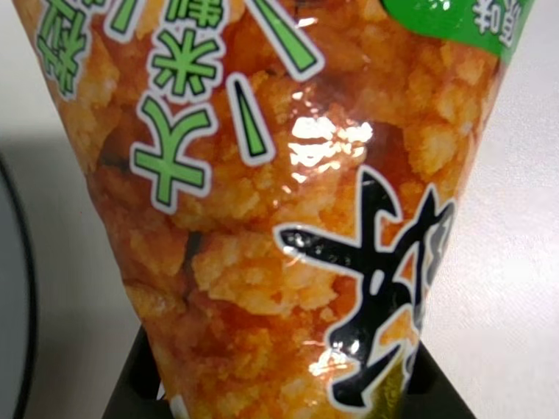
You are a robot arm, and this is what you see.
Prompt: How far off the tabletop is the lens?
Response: It's 6.8 inches up.

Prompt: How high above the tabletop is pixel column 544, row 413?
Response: It's 0.0 inches up.

